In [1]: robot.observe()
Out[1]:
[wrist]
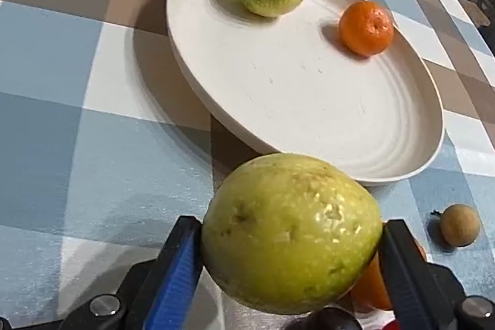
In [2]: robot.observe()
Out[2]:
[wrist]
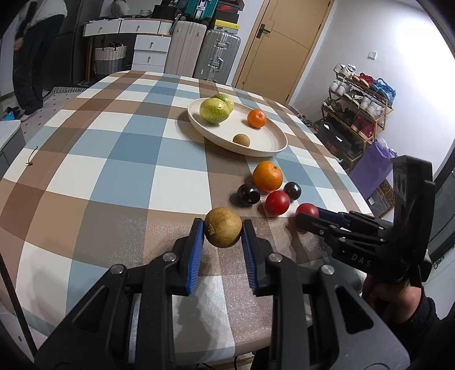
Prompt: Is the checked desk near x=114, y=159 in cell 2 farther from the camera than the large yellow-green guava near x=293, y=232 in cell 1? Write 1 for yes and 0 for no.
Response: 1

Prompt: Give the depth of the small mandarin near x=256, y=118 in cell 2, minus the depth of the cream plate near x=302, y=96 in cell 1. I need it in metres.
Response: 0.10m.

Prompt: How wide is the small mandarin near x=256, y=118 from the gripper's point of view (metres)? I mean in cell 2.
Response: Around 0.04m.

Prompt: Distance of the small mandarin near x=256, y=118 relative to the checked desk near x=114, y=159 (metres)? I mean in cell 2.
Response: Around 0.28m.

